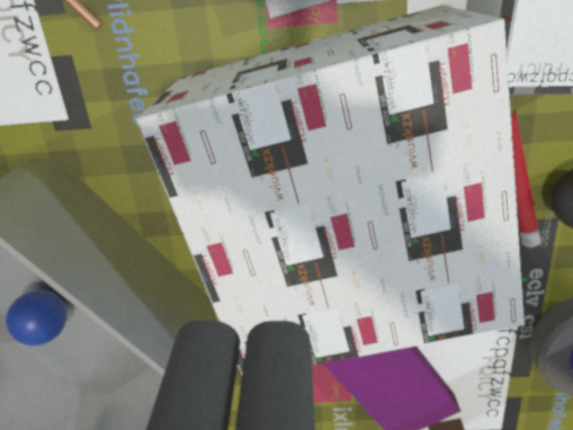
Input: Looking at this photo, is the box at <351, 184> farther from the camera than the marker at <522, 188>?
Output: Nope.
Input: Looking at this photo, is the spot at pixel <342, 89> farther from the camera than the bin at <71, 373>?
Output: Nope.
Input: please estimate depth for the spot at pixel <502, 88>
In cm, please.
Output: It's roughly 20.5 cm from the lens.
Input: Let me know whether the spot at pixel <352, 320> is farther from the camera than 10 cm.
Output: Yep.
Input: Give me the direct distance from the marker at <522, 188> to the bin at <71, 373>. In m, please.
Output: Roughly 0.374 m in a straight line.
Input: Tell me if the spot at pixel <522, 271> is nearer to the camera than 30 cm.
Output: Nope.
